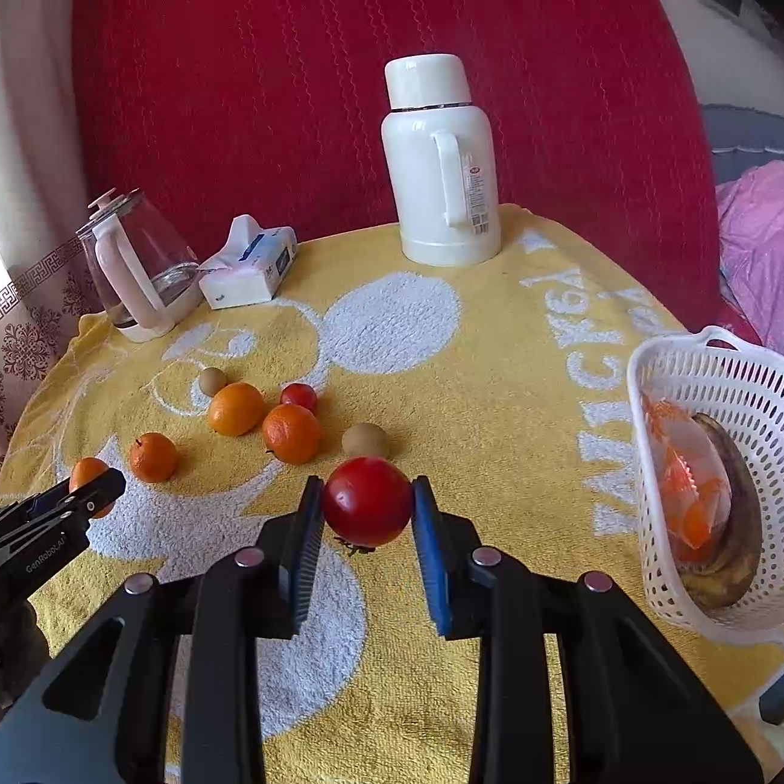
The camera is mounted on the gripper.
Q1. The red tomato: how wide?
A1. Approximately 1.1 in.

